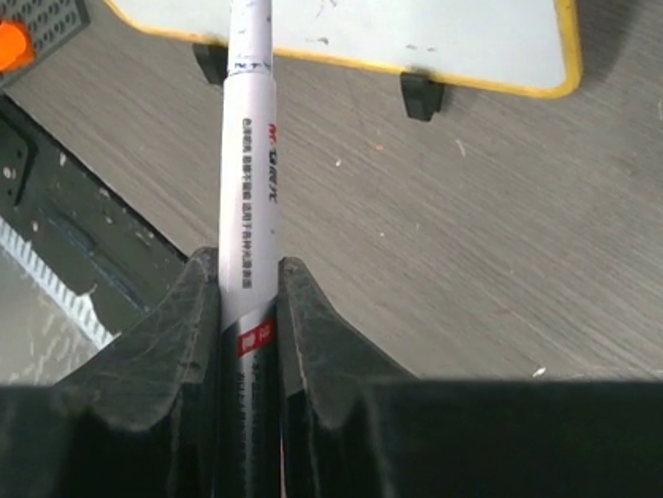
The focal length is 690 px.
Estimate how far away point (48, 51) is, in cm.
55.7
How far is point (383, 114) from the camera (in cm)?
39.1
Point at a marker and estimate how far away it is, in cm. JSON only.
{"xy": [246, 492], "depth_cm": 10.0}
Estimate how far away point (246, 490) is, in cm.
10.0
